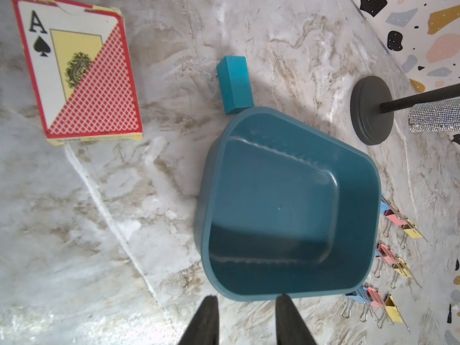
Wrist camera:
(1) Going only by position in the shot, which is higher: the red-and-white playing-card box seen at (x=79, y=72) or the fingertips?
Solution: the red-and-white playing-card box seen at (x=79, y=72)
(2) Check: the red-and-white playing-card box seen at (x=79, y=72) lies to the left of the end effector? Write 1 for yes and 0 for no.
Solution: 1
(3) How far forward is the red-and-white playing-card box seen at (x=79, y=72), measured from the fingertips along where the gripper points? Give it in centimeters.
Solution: 12
